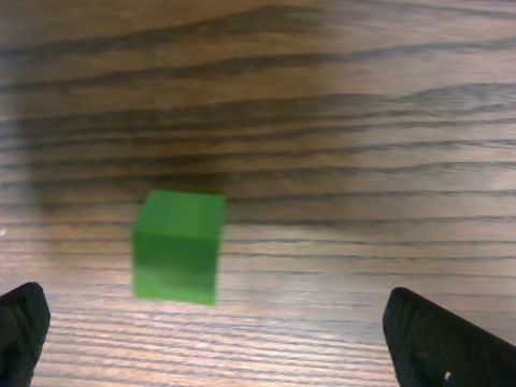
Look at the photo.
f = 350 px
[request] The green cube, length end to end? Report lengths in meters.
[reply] 0.035 m
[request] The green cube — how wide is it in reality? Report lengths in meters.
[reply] 0.024 m
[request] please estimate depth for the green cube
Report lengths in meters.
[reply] 0.101 m
